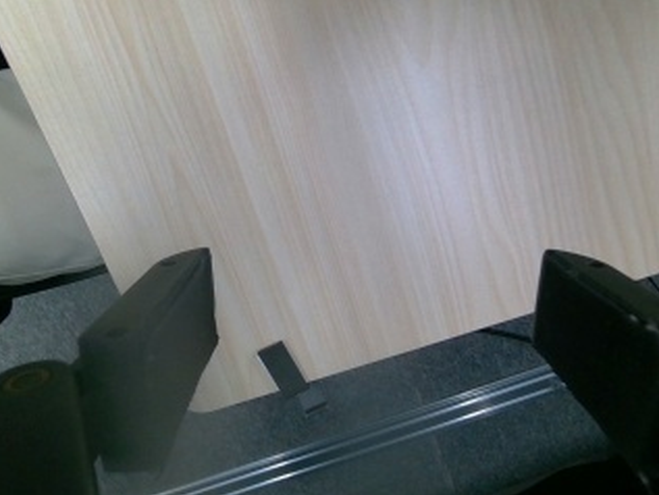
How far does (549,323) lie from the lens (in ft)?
0.290

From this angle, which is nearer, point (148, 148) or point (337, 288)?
point (148, 148)

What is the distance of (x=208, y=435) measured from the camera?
115.7 cm

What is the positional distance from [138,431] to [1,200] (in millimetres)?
376

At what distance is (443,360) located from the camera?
1.111 metres

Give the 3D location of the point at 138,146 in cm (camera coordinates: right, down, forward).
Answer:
(-12.1, -6.4, 28.7)

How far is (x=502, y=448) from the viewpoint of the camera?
1193 millimetres

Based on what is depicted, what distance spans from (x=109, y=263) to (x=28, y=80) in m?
0.121

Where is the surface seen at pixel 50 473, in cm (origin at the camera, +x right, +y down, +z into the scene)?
(-3.0, 2.4, 4.8)

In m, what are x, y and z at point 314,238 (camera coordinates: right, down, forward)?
(-0.010, -0.006, 0.311)

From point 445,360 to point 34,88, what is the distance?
3.380 feet

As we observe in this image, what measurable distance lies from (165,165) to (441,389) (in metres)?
1.015

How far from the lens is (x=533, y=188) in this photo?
0.307m

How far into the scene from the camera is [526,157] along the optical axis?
0.300m

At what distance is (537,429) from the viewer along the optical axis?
1179 millimetres

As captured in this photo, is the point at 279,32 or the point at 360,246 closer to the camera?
the point at 279,32

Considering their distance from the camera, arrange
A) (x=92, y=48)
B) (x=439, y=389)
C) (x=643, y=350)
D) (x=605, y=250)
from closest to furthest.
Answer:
1. (x=643, y=350)
2. (x=92, y=48)
3. (x=605, y=250)
4. (x=439, y=389)

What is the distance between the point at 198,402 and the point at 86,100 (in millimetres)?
224

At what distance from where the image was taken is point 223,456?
1178mm

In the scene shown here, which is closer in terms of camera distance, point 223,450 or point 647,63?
point 647,63

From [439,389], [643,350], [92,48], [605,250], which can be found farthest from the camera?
[439,389]

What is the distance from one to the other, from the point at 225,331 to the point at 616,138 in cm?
30.1

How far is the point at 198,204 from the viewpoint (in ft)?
0.986
